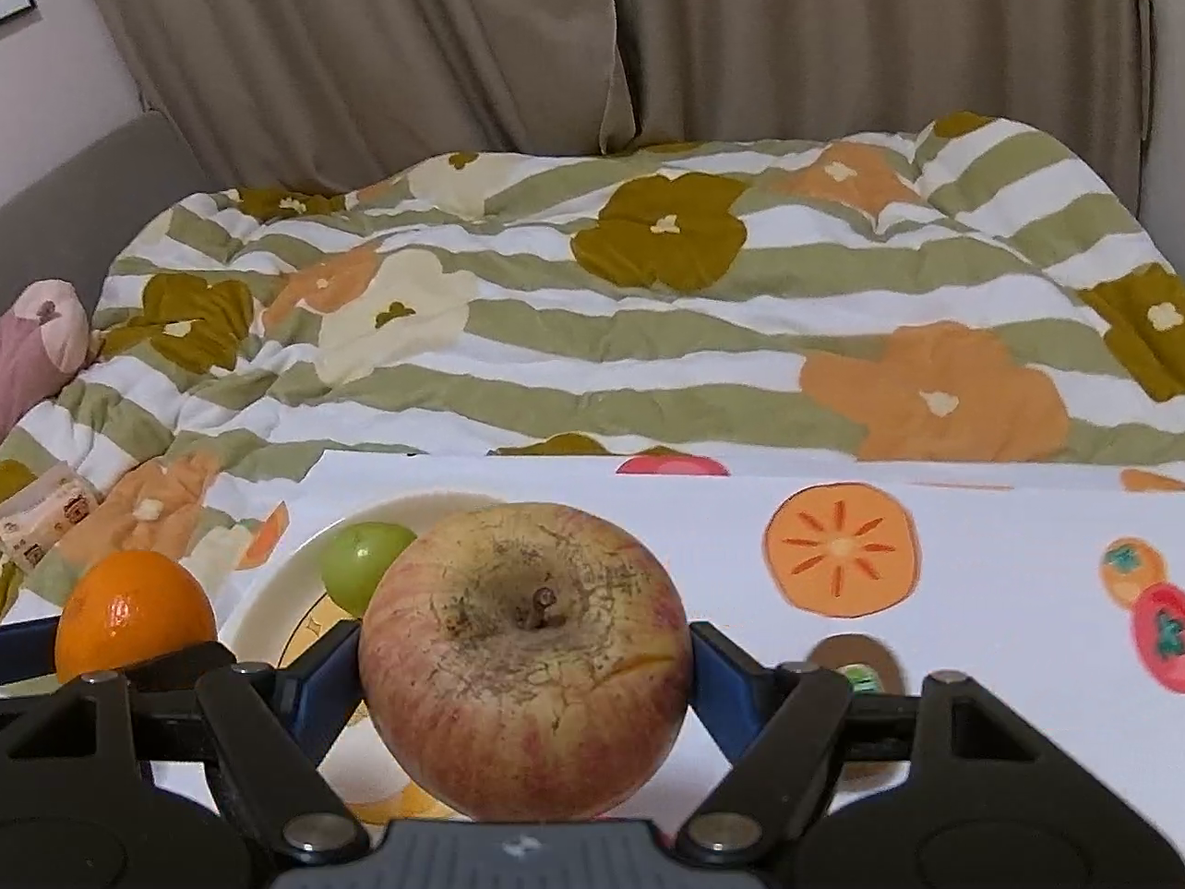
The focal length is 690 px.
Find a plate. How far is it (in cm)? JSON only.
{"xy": [259, 613], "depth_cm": 35.2}
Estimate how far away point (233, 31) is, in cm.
122.0
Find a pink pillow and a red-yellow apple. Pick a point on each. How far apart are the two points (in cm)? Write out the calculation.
Pink pillow: at (1, 373), depth ≈ 87.2 cm
Red-yellow apple: at (524, 659), depth ≈ 11.0 cm
Offset in the image plane ≈ 85.3 cm
Depth offset = 87.2 - 11.0 = 76.2 cm
Distance = √(offset in the image plane² + depth offset²) = √(85.3² + 76.2²) = 114.4 cm
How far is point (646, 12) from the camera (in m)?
0.98
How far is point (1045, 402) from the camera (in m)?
0.53
